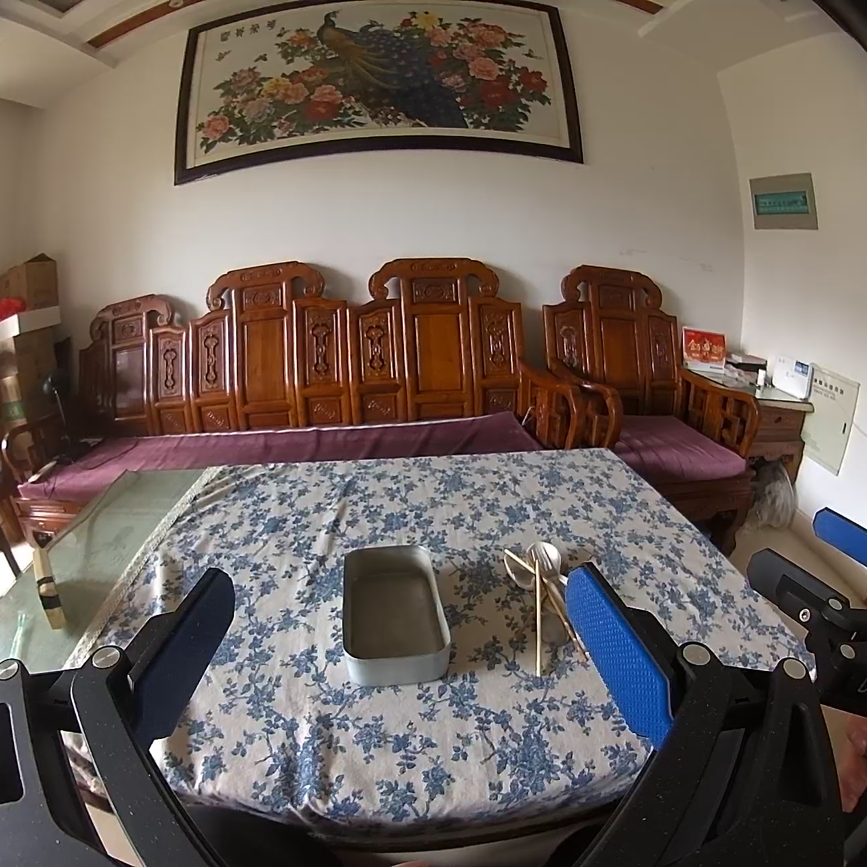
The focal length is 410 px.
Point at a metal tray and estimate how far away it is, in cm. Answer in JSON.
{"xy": [395, 630], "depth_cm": 49.9}
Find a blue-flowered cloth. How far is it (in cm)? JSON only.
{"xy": [495, 745], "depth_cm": 33.2}
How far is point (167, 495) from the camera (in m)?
0.85
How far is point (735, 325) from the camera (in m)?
1.55
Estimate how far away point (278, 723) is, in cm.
36.1
